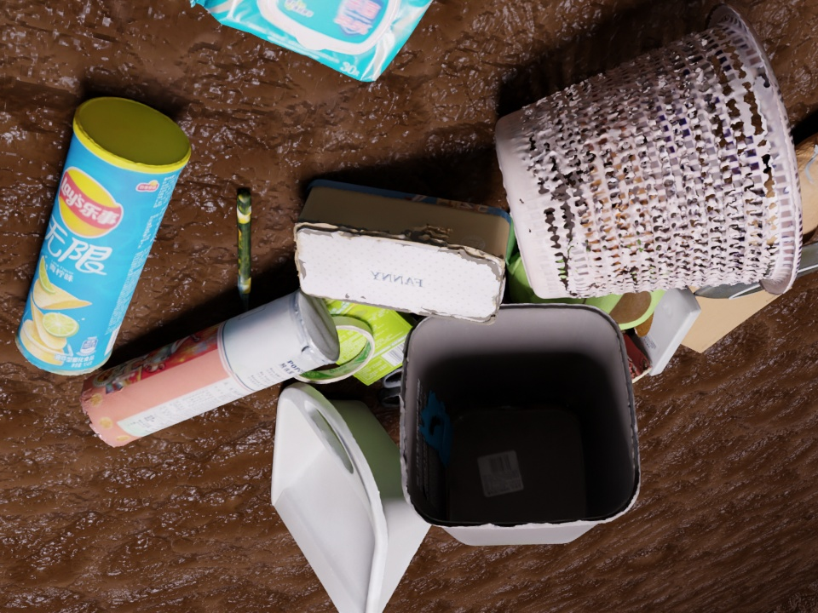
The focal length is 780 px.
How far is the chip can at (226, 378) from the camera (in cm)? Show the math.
Edges: (88, 416), (333, 319)
Physical size parallel to the image plane ≈ 22.8 cm
Apparent size = sqrt((333 - 88)^2 + (416 - 319)^2) = 264 px
Depth = focal length * physical size / apparent size = 780 * 22.8 / 264 = 67.4 cm
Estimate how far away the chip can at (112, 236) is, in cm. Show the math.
Edges: (141, 102), (68, 375)
Physical size parallel to the image plane ≈ 20.1 cm
Apparent size = sqrt((141 - 68)^2 + (375 - 102)^2) = 283 px
Depth = focal length * physical size / apparent size = 780 * 20.1 / 283 = 55.4 cm
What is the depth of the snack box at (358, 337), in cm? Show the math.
Edges: (297, 379), (411, 325)
Physical size parallel to the image plane ≈ 12.2 cm
Apparent size = sqrt((411 - 297)^2 + (379 - 325)^2) = 126 px
Depth = focal length * physical size / apparent size = 780 * 12.2 / 126 = 75.5 cm
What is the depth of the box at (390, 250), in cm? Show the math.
Edges: (293, 228), (505, 263)
Physical size parallel to the image plane ≈ 17.4 cm
Apparent size = sqrt((505 - 293)^2 + (263 - 228)^2) = 215 px
Depth = focal length * physical size / apparent size = 780 * 17.4 / 215 = 63.1 cm
